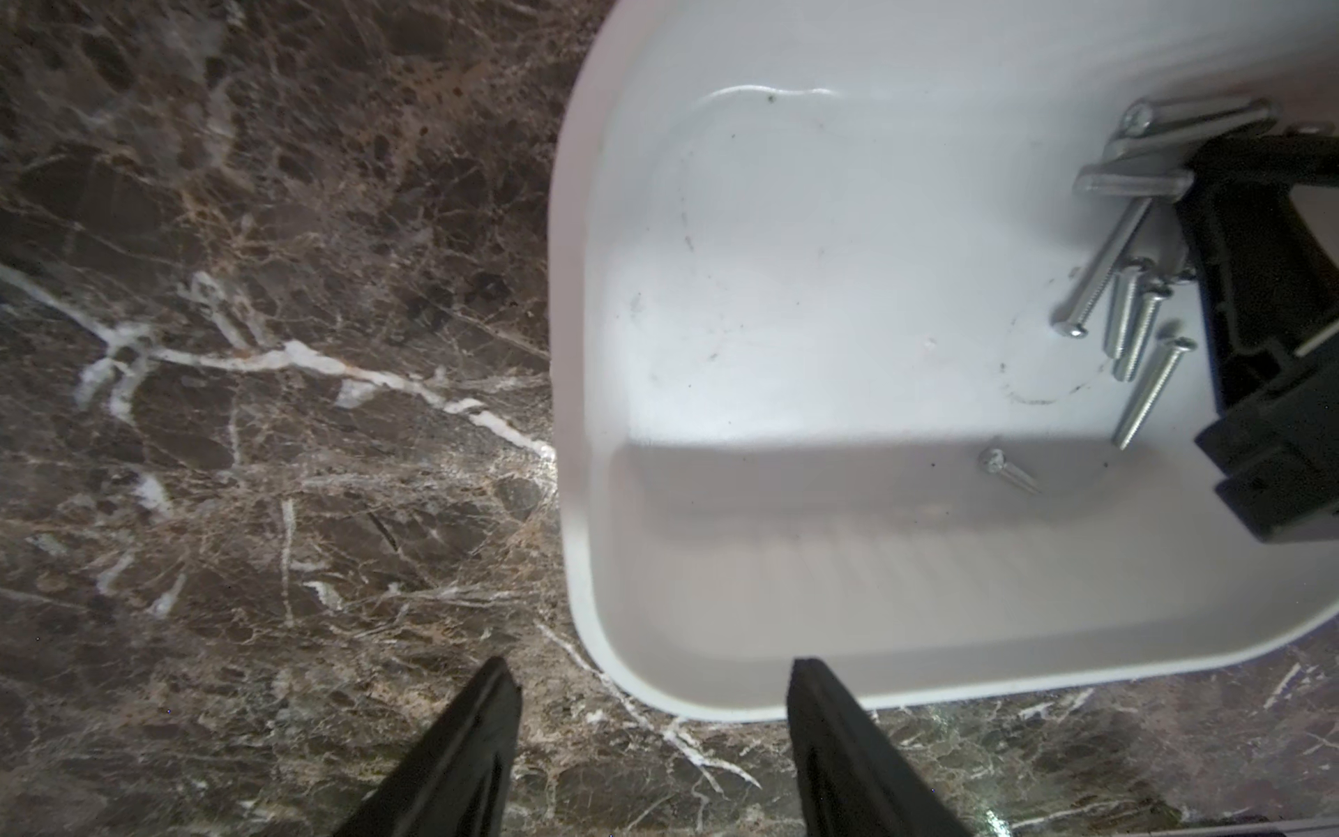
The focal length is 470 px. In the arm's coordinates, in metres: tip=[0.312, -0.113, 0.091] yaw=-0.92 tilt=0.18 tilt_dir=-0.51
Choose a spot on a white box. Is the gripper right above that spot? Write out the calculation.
White box: pixel (580, 508)
Going straight down, the gripper lands at: (619, 486)
Offset right in the image ~ -0.013 m
Offset up in the image ~ 0.035 m, after correcting for the viewing angle (in raw pixels, the point is below the landing spot)
Image right, in the arm's axes = (cos(yaw), sin(yaw)) = (cos(-0.92), sin(-0.92)) = (0.606, -0.796)
Image up, in the arm's axes = (-sin(yaw), cos(yaw)) = (0.796, 0.606)
Move = offset right * image right + offset up * image up = -0.013 * (0.606, -0.796) + 0.035 * (0.796, 0.606) = (0.020, 0.032) m
Goal = tip + move = (0.312, -0.113) + (0.020, 0.032) = (0.332, -0.081) m
Distance to move = sqrt(0.020**2 + 0.032**2) = 0.038 m
Lined up (within 0.02 m)? 0.038 >= 0.02, so no
